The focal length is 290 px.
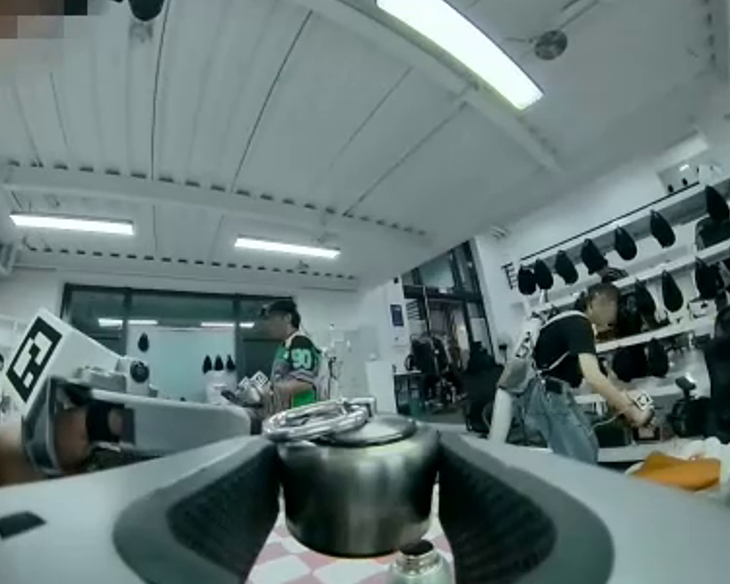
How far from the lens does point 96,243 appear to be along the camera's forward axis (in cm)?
280.0

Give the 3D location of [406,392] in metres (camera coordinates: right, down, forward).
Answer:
(0.742, 1.782, 4.993)

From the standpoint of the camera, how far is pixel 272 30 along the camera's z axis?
48.26 inches

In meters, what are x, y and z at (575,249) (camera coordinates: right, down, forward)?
(1.638, -0.335, 2.000)

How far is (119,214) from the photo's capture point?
7.943 feet

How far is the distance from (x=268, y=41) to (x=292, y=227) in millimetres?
2161

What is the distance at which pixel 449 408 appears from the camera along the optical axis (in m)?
4.842

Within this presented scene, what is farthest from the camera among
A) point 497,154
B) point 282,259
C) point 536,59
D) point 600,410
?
point 282,259

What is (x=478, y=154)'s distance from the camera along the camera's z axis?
2.442 metres

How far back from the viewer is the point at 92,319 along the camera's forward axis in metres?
3.144

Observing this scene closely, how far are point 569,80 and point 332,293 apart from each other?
4310mm

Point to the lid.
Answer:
(369,433)

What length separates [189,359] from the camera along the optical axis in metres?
3.791

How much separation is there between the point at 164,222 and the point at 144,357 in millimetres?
2033

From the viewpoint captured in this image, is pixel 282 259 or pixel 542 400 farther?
pixel 282 259

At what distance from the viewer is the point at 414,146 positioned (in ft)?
7.511

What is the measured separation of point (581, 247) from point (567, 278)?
260 millimetres

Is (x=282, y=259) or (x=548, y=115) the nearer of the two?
(x=548, y=115)
